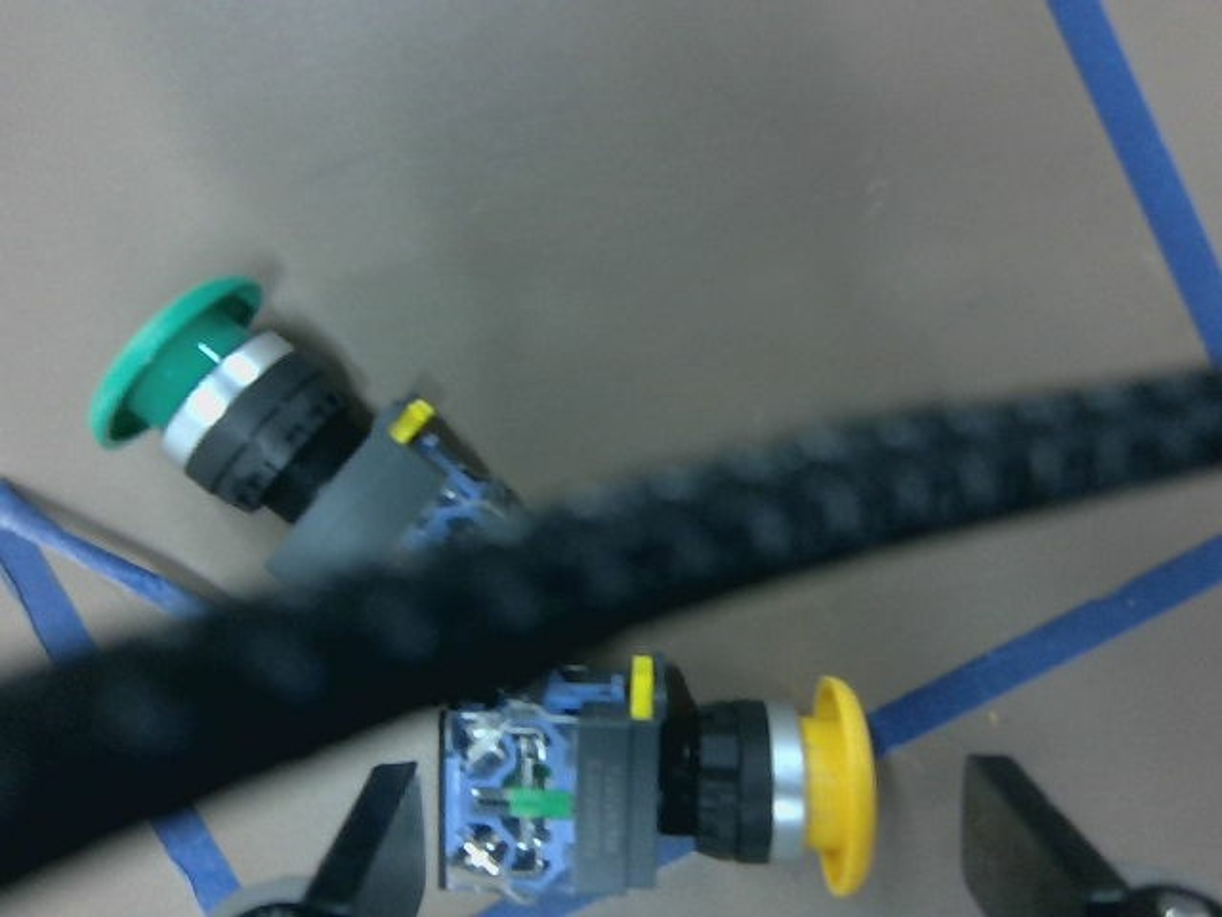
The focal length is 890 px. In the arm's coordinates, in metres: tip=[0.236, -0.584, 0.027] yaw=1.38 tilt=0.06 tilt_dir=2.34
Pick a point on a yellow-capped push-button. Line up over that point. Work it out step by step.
Yellow-capped push-button: pixel (659, 784)
Where the gripper would land: (684, 779)
Gap right in the image ≈ -0.005 m
Gap up in the image ≈ 0.001 m
Image right, in the arm's axes = (cos(yaw), sin(yaw)) = (cos(1.38), sin(1.38)) = (0.190, 0.982)
Image up, in the arm's axes = (-sin(yaw), cos(yaw)) = (-0.982, 0.190)
Move = gap right * image right + gap up * image up = -0.005 * (0.190, 0.982) + 0.001 * (-0.982, 0.190) = (-0.002, -0.005) m
Goal = tip + move = (0.236, -0.584) + (-0.002, -0.005) = (0.234, -0.589) m
Distance to move = sqrt((-0.002)^2 + (-0.005)^2) = 0.005 m
Already lined up (within 0.02 m)? 0.005 < 0.02, so yes
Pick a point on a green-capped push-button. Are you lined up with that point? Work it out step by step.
Green-capped push-button: pixel (251, 430)
Where the gripper would land: (684, 779)
Gap right in the image ≈ -0.075 m
Gap up in the image ≈ 0.065 m
Image right, in the arm's axes = (cos(yaw), sin(yaw)) = (cos(1.38), sin(1.38)) = (0.190, 0.982)
Image up, in the arm's axes = (-sin(yaw), cos(yaw)) = (-0.982, 0.190)
Move = gap right * image right + gap up * image up = -0.075 * (0.190, 0.982) + 0.065 * (-0.982, 0.190) = (-0.078, -0.061) m
Goal = tip + move = (0.236, -0.584) + (-0.078, -0.061) = (0.158, -0.645) m
Distance to move = sqrt((-0.078)^2 + (-0.061)^2) = 0.099 m
Lined up (within 0.02 m)? 0.099 >= 0.02, so no
